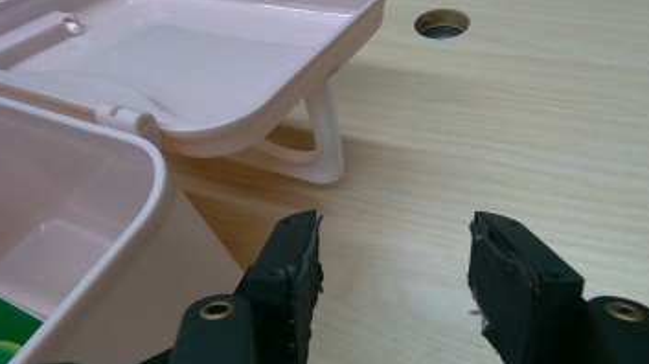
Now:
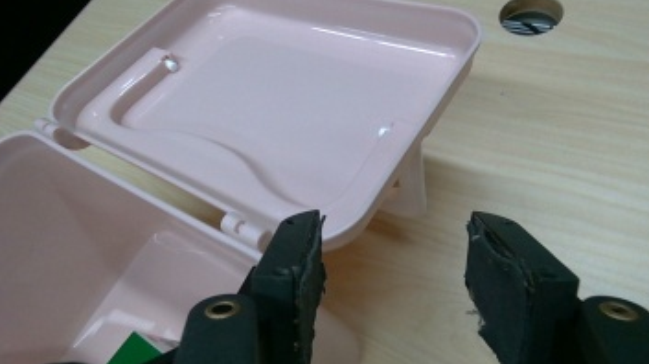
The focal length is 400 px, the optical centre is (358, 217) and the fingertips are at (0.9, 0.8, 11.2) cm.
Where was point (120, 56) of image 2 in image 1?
[12, 10]
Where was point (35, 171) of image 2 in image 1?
out of view
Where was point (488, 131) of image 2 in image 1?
[406, 113]
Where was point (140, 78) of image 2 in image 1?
[34, 33]
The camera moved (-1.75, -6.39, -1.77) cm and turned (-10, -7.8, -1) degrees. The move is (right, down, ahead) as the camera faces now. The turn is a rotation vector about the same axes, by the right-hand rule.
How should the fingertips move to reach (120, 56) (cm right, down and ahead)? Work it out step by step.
In image 1: (12, 10)
Lens distortion: small
Corrected for the turn = (12, 10) rotated by (10, 7.8, 1) degrees = (71, -65)
Disparity in y = -65 − 56 = -121 px
Pixels from centre = -65 − 217 = -282 px
Depth = (focal length × move down − pixels from centre × move ahead) ÷ disparity = (400 × (-6.39) − (-282) × (-1.77)) ÷ (-121) = (-2556 − 499.14) ÷ (-121) = -3055.14 ÷ (-121) = 25.2 cm
Right of the camera ≈ -15.1 cm
Down from the camera ≈ -10.4 cm
From the fingertips = (right, down, depth) − fingertips = (-15.1, -10.4, 25.2) − (0.9, 0.8, 11.2) = (-16.0, -11.2, 14.0) cm
Between the fingers? no
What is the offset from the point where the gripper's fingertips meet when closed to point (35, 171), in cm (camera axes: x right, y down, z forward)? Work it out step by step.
In image 1: out of view, so can't triangulate
Estimated depth ≈ 23.6 cm
Right of the camera ≈ -19.3 cm
Down from the camera ≈ -2.7 cm
From the fingertips = (right, down, depth) − fingertips = (-19.3, -2.7, 23.6) − (0.9, 0.8, 11.2) = (-20.2, -3.5, 12.4) cm
Between the fingers? no
